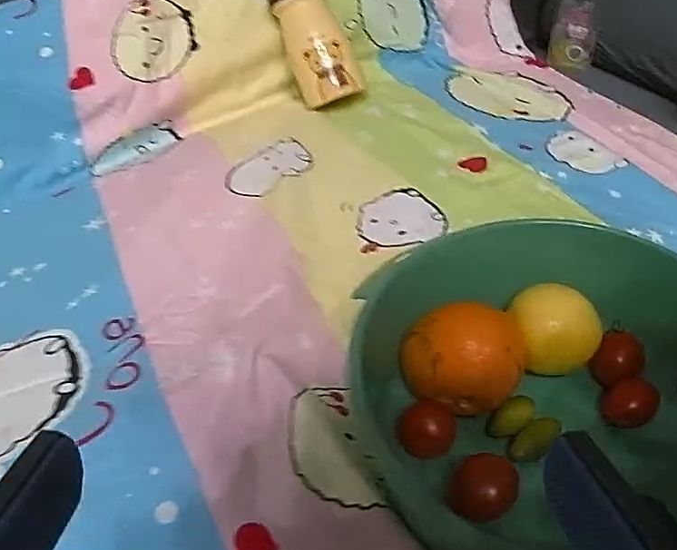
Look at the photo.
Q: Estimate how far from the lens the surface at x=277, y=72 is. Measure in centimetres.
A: 59.7 cm.
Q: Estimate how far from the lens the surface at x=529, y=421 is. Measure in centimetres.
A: 27.2 cm.
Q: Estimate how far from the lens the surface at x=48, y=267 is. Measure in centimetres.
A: 40.6 cm.
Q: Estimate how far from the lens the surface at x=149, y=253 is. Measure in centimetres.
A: 40.2 cm.
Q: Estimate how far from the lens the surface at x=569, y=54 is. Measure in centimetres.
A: 68.3 cm.
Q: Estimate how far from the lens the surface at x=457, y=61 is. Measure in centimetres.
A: 69.0 cm.
